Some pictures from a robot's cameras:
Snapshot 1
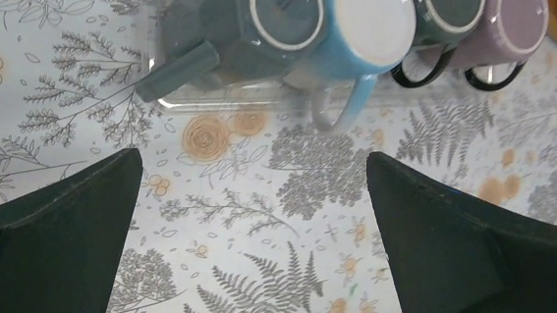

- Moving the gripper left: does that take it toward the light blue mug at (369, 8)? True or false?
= False.
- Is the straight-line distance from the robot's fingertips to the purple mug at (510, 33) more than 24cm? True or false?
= True.
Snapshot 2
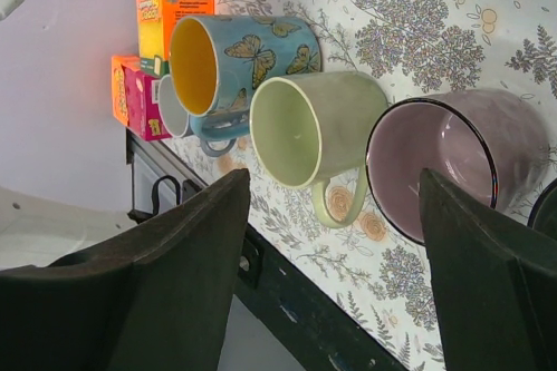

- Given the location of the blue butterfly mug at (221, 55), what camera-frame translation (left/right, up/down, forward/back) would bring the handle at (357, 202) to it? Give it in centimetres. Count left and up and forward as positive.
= [10.7, 11.8, -1.7]
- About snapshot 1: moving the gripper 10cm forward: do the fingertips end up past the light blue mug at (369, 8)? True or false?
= False.
